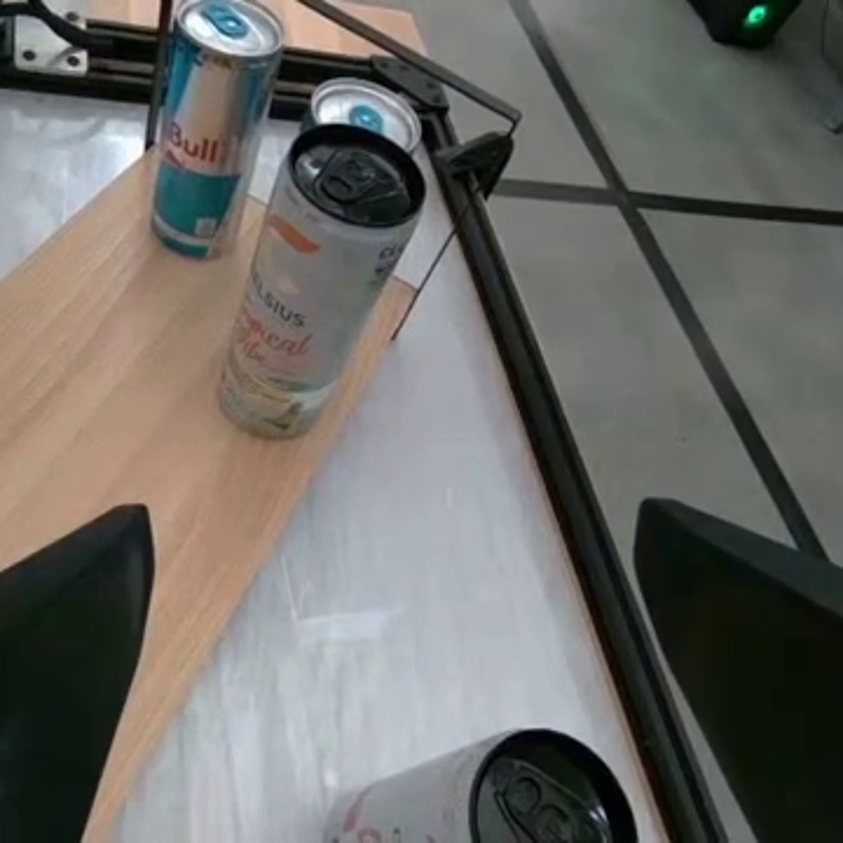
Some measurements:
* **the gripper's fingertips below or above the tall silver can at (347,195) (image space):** below
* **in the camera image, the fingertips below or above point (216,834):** above
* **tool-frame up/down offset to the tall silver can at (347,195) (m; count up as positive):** 0.035
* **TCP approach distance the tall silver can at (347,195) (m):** 0.199
